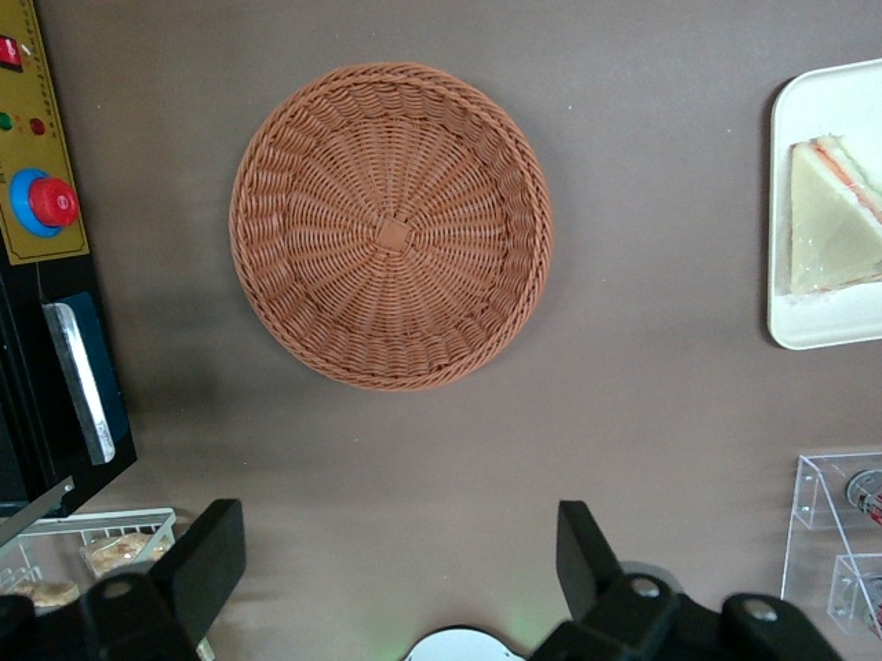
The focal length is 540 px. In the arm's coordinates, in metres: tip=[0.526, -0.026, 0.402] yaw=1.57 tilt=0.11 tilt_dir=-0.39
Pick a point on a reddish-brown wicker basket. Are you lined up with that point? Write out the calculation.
Reddish-brown wicker basket: pixel (390, 210)
Going straight down, the gripper lands at: (446, 287)
Offset right in the image ≈ -0.053 m
Offset up in the image ≈ 0.076 m
Image right, in the arm's axes = (cos(yaw), sin(yaw)) = (cos(1.57), sin(1.57)) = (0.001, 1.000)
Image up, in the arm's axes = (-sin(yaw), cos(yaw)) = (-1.000, 0.001)
Move = offset right × image right + offset up × image up = -0.053 × (0.001, 1.000) + 0.076 × (-1.000, 0.001) = (-0.076, -0.053) m
Goal = tip + move = (0.526, -0.026) + (-0.076, -0.053) = (0.450, -0.079) m
Distance to move = √((-0.076)² + (-0.053)²) = 0.093 m
Lined up (within 0.02 m)? 0.093 ≥ 0.02, so no
